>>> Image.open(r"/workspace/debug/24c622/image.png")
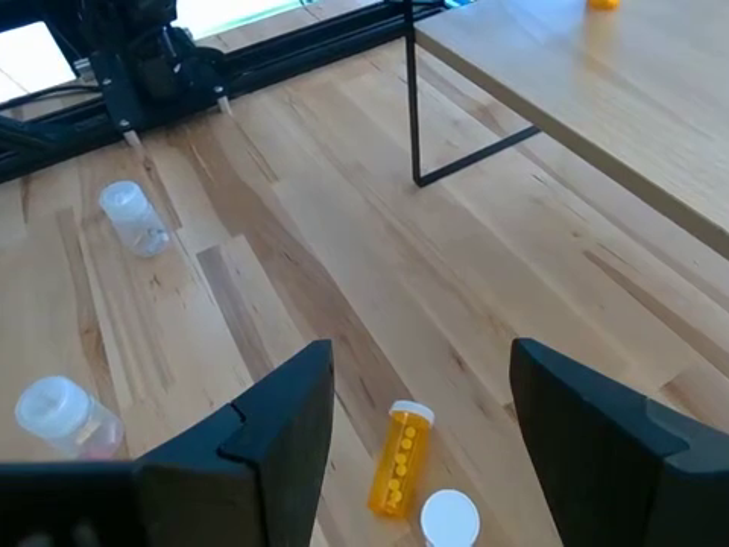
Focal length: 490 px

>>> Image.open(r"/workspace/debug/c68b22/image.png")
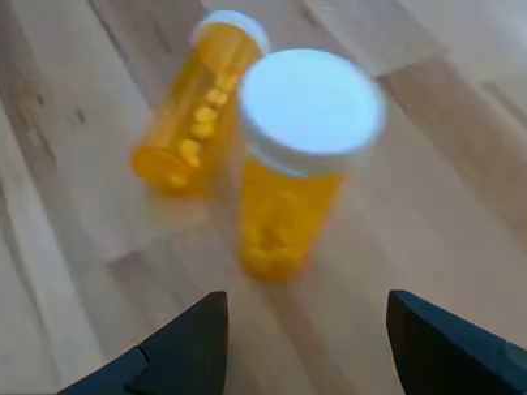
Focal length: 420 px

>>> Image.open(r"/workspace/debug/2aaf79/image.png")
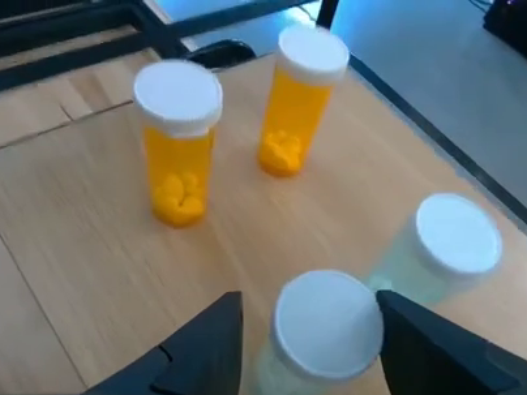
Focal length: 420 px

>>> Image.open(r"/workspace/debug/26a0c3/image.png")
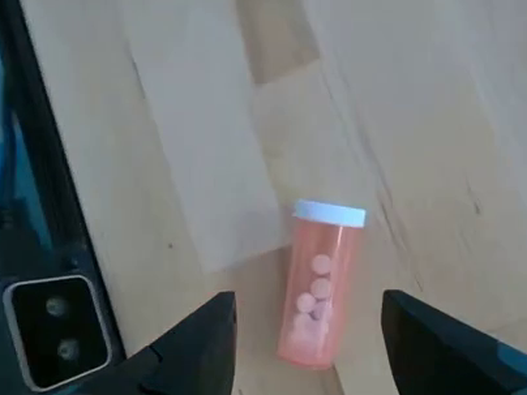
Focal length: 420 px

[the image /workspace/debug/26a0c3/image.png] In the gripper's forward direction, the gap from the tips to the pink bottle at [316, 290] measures 0.062 m.
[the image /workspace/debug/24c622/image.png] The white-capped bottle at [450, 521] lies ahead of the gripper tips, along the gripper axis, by 0.073 m.
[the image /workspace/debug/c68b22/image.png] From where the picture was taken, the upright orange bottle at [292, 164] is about 0.076 m away.
